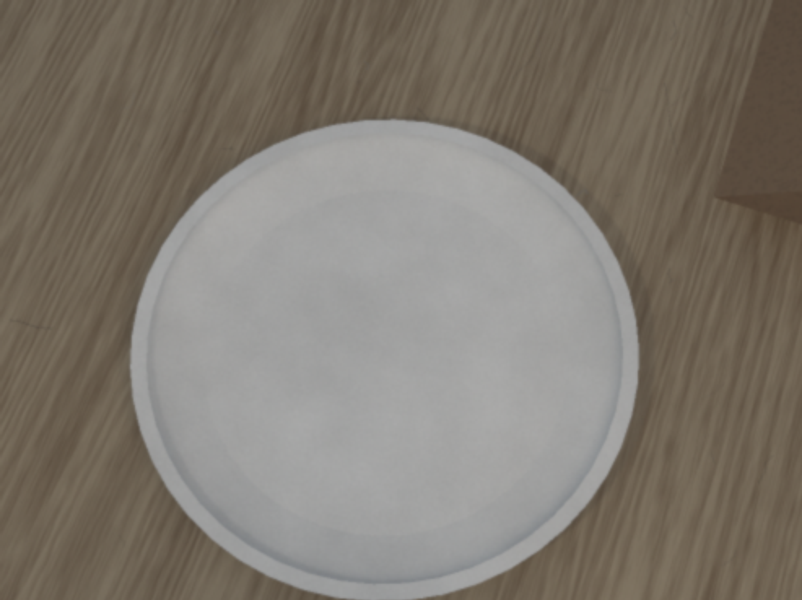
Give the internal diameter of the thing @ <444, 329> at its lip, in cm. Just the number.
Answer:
14.9
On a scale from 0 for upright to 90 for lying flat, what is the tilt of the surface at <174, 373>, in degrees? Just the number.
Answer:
67
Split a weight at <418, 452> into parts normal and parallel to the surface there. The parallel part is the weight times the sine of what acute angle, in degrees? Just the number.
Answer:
0
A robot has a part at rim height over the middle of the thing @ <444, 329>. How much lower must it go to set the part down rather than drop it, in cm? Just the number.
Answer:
1.1
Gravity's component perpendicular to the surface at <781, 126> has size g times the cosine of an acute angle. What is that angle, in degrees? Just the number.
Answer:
41
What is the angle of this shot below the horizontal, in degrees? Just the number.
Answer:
69
